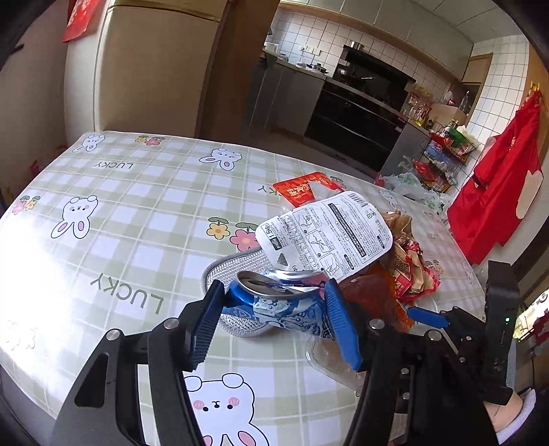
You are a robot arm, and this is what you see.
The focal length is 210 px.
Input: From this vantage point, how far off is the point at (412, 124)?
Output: approx. 155.8 centimetres
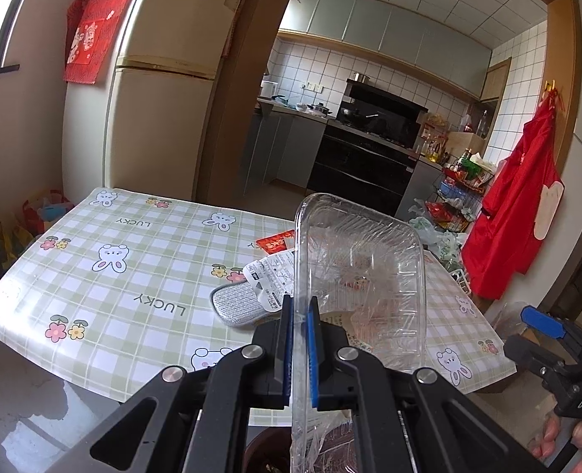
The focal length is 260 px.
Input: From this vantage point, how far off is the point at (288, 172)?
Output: approx. 249.3 centimetres
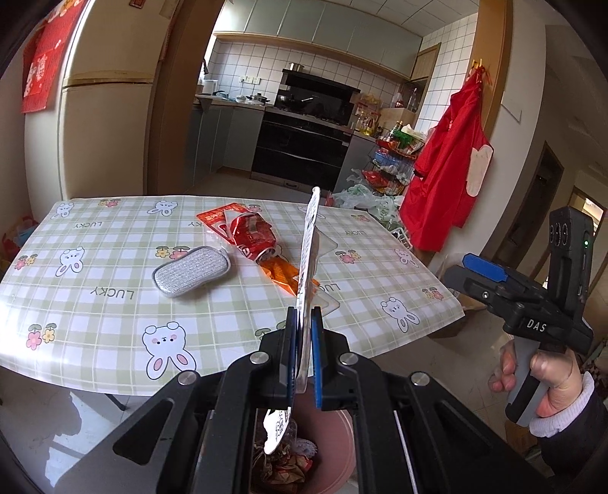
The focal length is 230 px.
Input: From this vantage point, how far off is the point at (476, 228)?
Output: approx. 104.7 centimetres
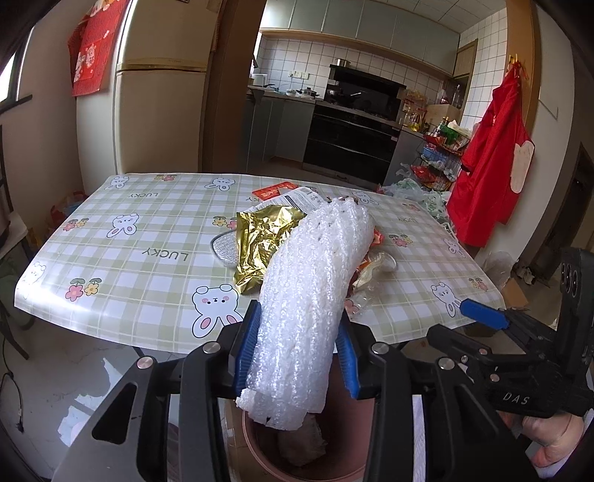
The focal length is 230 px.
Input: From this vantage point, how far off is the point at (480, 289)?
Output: approx. 46.1 centimetres
